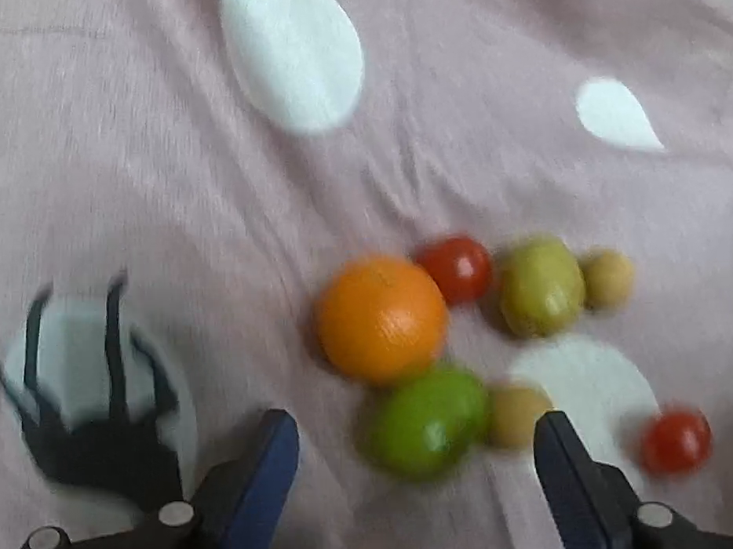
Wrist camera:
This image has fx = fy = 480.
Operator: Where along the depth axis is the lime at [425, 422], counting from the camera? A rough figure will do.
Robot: Roughly 14 centimeters from the viewpoint.
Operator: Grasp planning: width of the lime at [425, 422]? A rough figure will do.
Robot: I'd say 3 centimeters.
